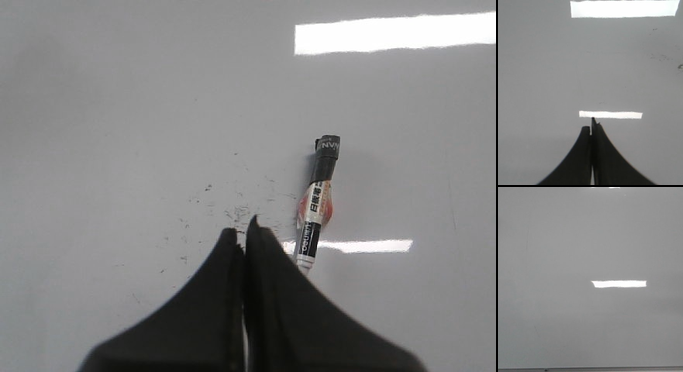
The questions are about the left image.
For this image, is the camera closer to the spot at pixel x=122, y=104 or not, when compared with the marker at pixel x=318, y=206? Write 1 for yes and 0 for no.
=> 0
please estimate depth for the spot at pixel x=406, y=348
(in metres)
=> About 0.310 m
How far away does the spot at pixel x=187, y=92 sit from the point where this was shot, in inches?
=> About 14.9 in
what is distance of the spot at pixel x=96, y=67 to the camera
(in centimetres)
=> About 39.0 cm
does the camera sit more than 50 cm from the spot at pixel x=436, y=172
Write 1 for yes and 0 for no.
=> 0
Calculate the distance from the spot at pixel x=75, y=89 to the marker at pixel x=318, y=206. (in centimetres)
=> About 26.4 cm
